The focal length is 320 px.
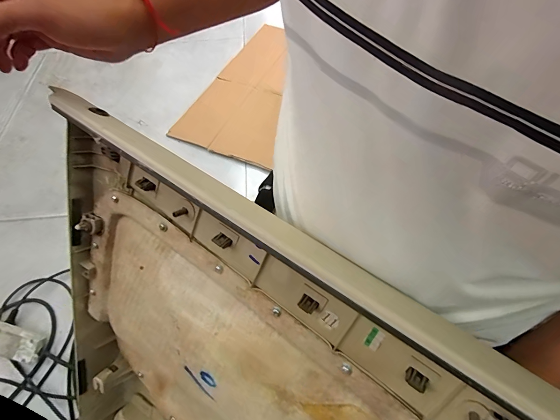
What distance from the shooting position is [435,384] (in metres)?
0.24

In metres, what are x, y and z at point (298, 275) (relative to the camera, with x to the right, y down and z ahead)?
(0.017, 0.058, 0.283)

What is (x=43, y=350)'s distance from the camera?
2.146 ft

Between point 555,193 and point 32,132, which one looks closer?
point 555,193

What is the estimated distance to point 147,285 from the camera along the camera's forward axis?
360mm

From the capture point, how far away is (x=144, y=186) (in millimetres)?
333

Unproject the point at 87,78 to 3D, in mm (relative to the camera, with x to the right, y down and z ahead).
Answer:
(-695, -476, 1138)

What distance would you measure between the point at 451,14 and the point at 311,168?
5.37 inches

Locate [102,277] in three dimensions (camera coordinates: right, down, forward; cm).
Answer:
(-23.0, 8.8, 40.9)

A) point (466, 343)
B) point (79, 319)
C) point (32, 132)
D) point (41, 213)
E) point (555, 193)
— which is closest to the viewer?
point (555, 193)

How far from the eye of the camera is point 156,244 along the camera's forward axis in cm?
36.4

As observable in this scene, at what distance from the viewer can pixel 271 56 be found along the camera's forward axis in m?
1.12

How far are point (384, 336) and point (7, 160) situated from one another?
117.9cm

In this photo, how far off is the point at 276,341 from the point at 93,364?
0.31 meters

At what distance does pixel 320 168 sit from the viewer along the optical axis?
0.783ft

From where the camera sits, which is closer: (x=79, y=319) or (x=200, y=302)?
(x=200, y=302)

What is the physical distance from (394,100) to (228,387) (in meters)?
0.31

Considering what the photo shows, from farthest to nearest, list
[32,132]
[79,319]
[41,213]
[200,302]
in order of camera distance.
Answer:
[32,132]
[41,213]
[79,319]
[200,302]

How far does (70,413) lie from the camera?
0.60m

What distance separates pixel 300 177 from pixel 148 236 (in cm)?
20.9

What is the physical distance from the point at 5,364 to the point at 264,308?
696 mm

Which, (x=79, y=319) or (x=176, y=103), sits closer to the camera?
(x=79, y=319)

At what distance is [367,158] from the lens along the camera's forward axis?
0.20 m
